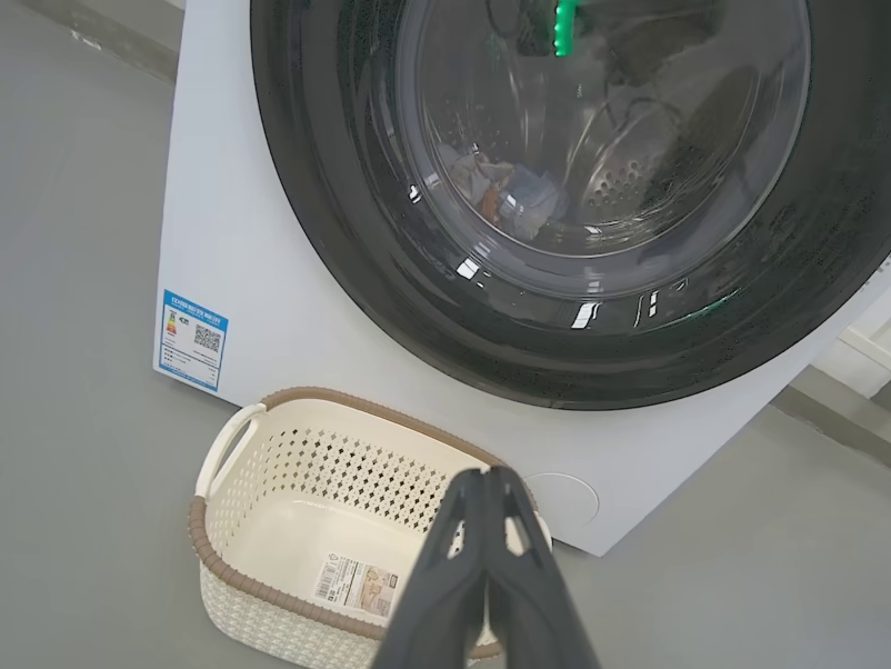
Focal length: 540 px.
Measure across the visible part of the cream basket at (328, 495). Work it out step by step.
Actual size ≈ 23.9 cm
Endpoints: (238, 639), (385, 407)
Size in the image = √((385 − 238)² + (639 − 407)²) = 275 px
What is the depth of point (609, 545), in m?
0.684
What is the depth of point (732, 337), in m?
0.441
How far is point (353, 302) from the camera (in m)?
0.513
